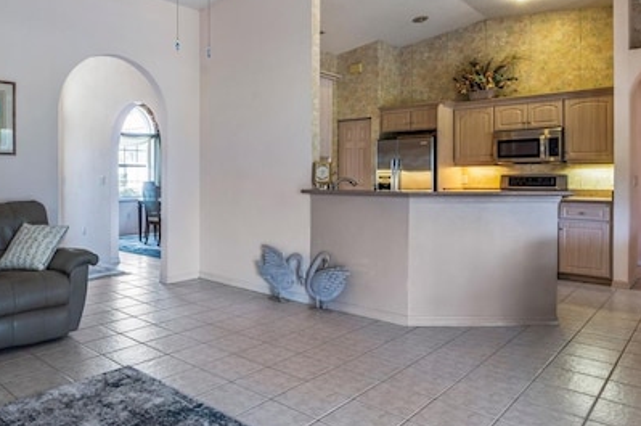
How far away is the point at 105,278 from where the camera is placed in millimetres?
5573

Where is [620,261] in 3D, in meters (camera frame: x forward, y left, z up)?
(5.98, -3.35, -0.51)

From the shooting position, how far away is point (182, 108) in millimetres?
5501

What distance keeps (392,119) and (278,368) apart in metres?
4.98

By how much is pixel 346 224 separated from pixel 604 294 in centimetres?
309

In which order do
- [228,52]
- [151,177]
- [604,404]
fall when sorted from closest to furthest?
[604,404]
[228,52]
[151,177]

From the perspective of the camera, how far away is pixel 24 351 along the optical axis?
3305mm

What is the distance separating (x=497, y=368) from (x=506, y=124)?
4184 millimetres

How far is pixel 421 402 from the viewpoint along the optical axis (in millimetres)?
2850

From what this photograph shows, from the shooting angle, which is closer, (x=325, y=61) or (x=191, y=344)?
(x=191, y=344)

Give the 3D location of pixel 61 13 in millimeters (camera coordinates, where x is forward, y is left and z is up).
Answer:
(4236, 2514, 1932)

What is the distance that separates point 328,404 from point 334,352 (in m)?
0.79

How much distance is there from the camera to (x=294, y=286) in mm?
4898

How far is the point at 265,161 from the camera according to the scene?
508 centimetres

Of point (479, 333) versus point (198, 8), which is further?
point (198, 8)

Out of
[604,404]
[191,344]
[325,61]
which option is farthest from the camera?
[325,61]

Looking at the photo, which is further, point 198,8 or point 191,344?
point 198,8

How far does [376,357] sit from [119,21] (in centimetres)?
412

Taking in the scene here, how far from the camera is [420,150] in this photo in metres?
6.99

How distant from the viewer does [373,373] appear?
10.5 ft

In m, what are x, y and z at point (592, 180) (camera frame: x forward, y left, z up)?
(6.55, -3.39, 0.44)

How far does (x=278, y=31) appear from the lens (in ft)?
15.8

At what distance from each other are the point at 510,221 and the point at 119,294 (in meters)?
3.81
